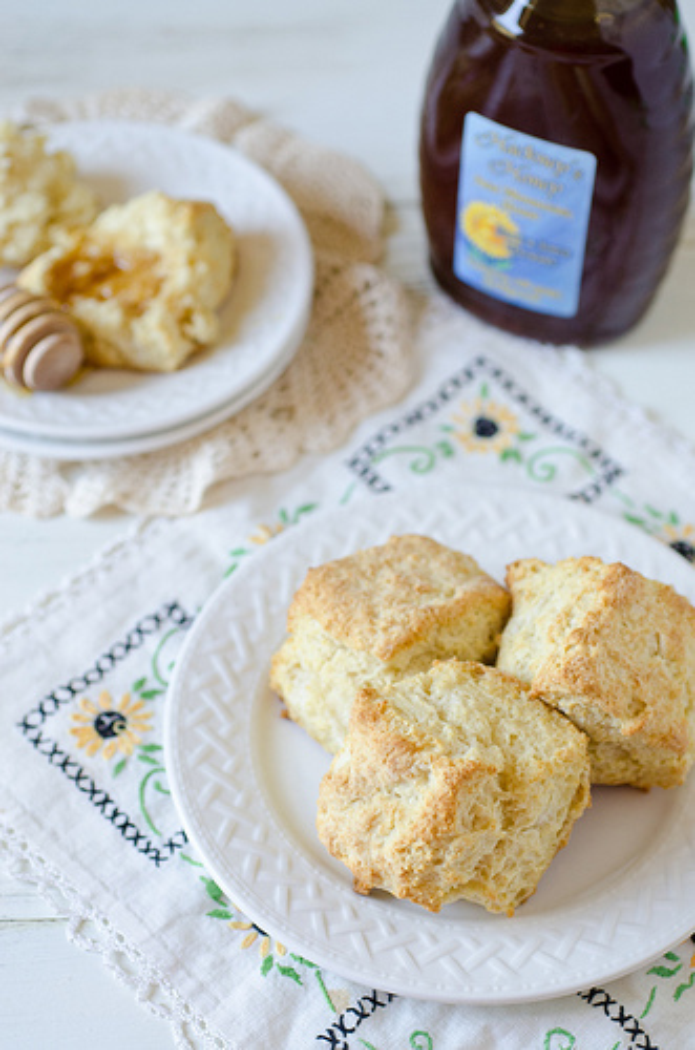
How far back from the lens is the honey jar label @ (521,217)?
a: 23.2 in
b: 13.8 in
c: 38.9 in
a: 23.2 in
In this picture, how far from the camera is the point at (190,555)?
a: 2.2 in
b: 4.8 in
c: 22.7 in
d: 10.4 in
c: 22.7 in
Could you check which is nearer to the camera, the point at (227,38) or the biscuit @ (454,788)?
a: the point at (227,38)
b: the biscuit @ (454,788)
b: the biscuit @ (454,788)
Could you estimate how far the flaky biscuit top @ (393,595) is from the camera?
a: 20.0 in
b: 11.8 in
a: 20.0 in
From this vantage point, how far off is the point at (622,141)?
a: 11.4 in
b: 21.9 in
c: 3.1 in
d: 5.9 in
b: 21.9 in
What is the depth value of the point at (469,855)?
a: 18.2 in
b: 66.5 in
c: 127.2 in
d: 34.8 in
a: 18.2 in
